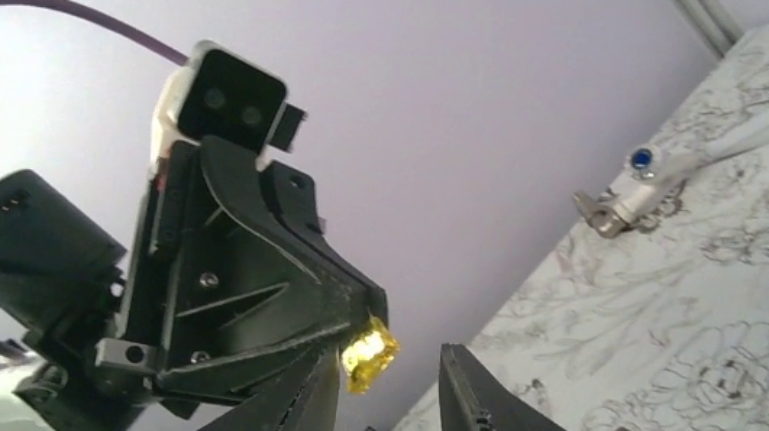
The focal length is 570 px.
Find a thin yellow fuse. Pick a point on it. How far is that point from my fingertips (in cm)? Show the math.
Where the fingertips would meet: at (373, 357), depth ≈ 14.9 cm
Thin yellow fuse: at (372, 349), depth ≈ 14.8 cm
Forward = object depth - fingertip depth = 14.8 - 14.9 = -0.1 cm
Right of the fingertips ≈ 0.0 cm
Down from the fingertips ≈ -0.2 cm
Straight-line distance = √(forward² + right² + down²) = √((-0.1)² + 0.0² + (-0.2)²) = 0.2 cm
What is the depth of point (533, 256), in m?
0.77
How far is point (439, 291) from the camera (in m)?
0.77
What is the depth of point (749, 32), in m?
0.72
